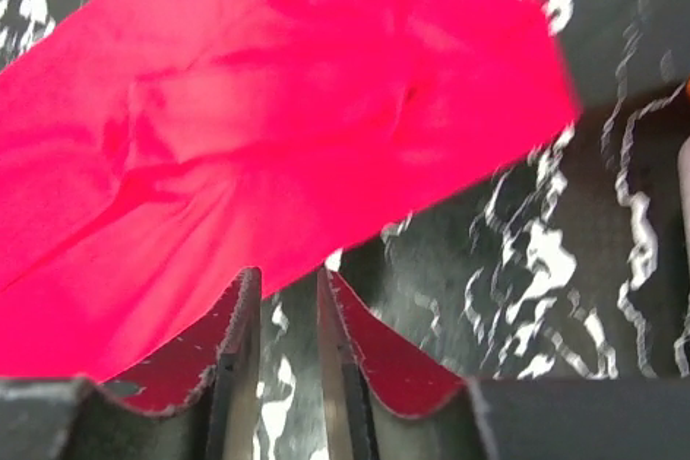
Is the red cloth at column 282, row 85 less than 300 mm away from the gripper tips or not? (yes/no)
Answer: Yes.
